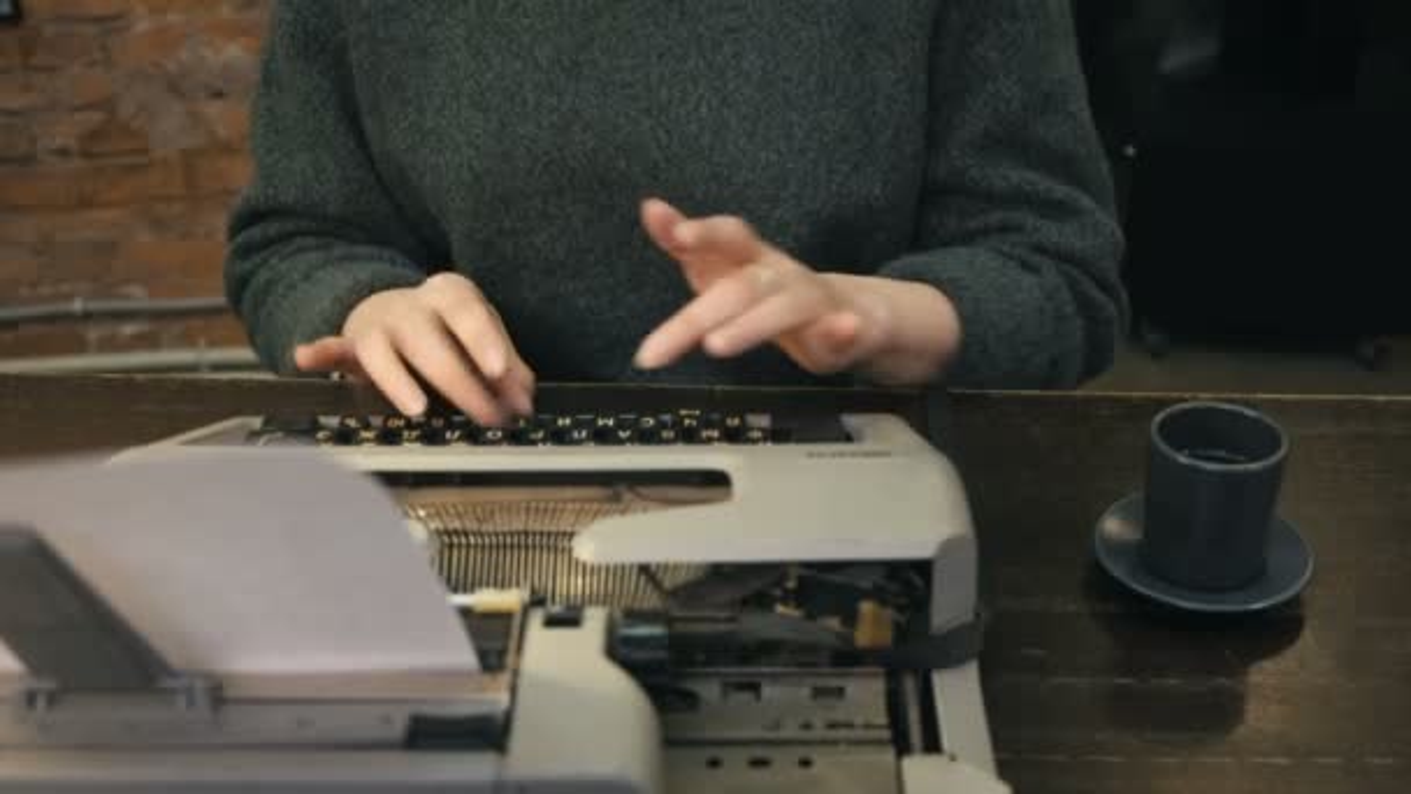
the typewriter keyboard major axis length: 27.0 cm.
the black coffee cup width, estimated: 5.9 cm.
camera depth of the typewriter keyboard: 94.8 cm.
